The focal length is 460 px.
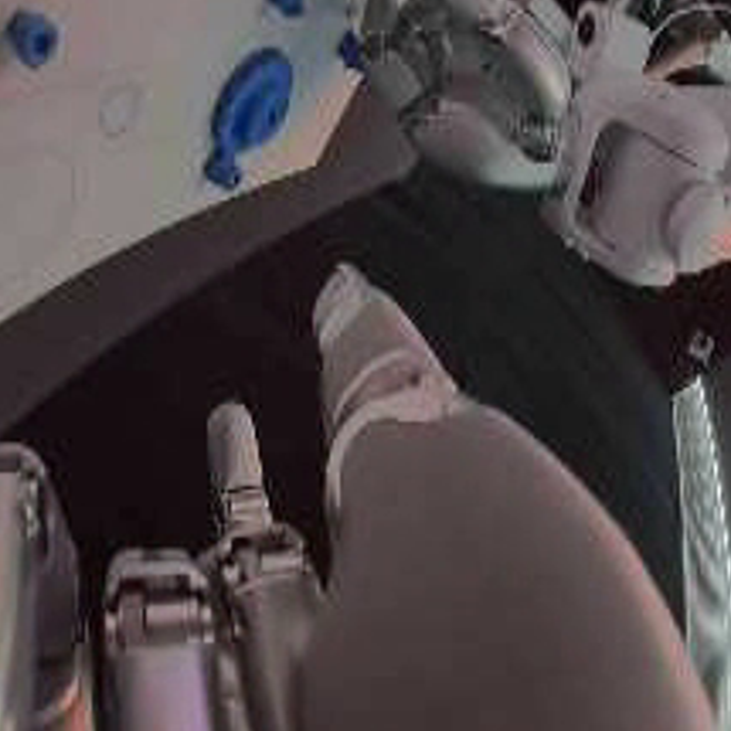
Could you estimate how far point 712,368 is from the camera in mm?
2460

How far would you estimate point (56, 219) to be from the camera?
0.632 ft

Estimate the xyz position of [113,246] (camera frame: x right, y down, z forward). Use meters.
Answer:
(-0.145, -0.062, 0.249)

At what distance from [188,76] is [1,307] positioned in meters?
0.129

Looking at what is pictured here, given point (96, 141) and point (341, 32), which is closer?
point (96, 141)

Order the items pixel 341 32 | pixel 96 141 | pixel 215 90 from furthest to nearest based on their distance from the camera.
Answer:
pixel 341 32
pixel 215 90
pixel 96 141

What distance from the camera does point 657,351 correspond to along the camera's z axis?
8.390ft

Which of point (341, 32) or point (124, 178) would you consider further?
point (341, 32)

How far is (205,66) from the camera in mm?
219

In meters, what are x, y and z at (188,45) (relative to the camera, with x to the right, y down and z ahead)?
(-0.081, -0.125, 0.198)

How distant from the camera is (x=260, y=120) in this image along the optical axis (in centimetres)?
26.8

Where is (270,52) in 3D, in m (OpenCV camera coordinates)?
(-0.053, -0.149, 0.253)

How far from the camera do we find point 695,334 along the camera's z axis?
2455mm

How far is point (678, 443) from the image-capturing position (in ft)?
7.641

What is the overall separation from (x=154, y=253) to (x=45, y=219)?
125 mm

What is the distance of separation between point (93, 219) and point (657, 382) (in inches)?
116.65

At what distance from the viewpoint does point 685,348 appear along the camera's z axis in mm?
2497

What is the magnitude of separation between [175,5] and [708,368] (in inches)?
125.91

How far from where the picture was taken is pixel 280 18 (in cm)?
24.1

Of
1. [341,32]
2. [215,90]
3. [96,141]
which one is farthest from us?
[341,32]

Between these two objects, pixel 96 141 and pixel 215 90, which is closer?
pixel 96 141

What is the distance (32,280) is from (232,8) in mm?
145

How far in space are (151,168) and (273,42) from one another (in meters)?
0.091
